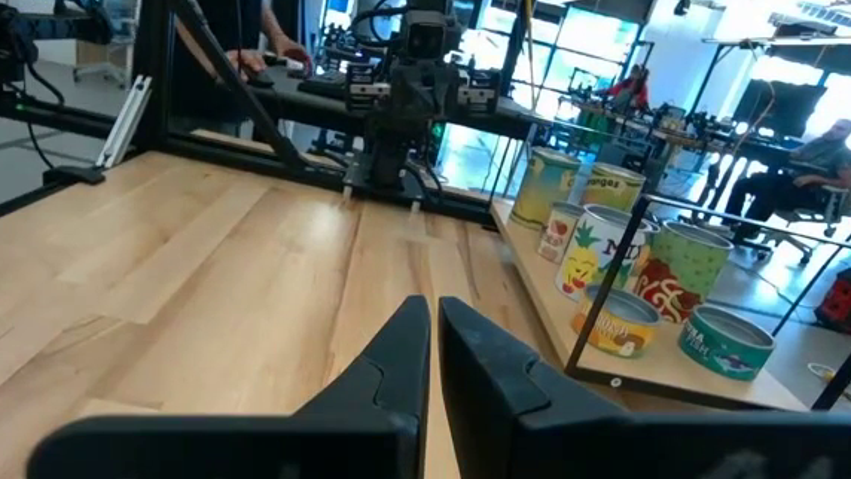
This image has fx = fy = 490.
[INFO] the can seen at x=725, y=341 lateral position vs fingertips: 10.3 inches right
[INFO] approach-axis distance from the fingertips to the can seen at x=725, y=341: 9.4 inches
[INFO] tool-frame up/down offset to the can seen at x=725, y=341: 6.5 inches down
